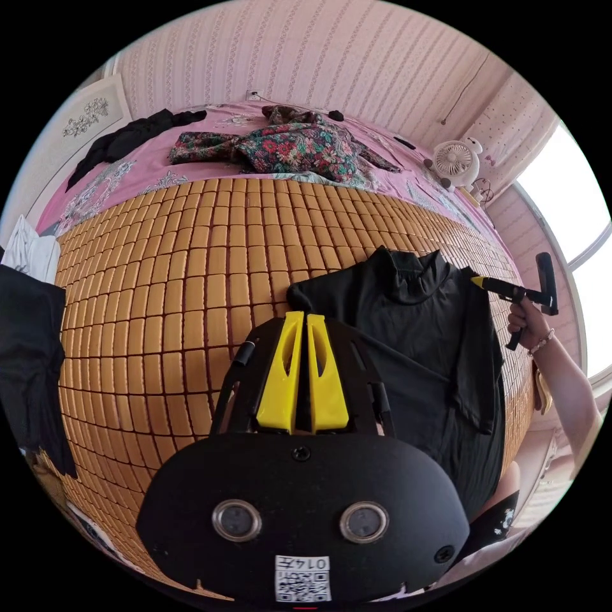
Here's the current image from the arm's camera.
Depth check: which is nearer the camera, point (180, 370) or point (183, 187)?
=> point (180, 370)
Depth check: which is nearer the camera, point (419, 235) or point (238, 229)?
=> point (238, 229)
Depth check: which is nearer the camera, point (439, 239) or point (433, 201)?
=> point (439, 239)
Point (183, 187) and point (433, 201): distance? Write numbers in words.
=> seven hundred nineteen millimetres
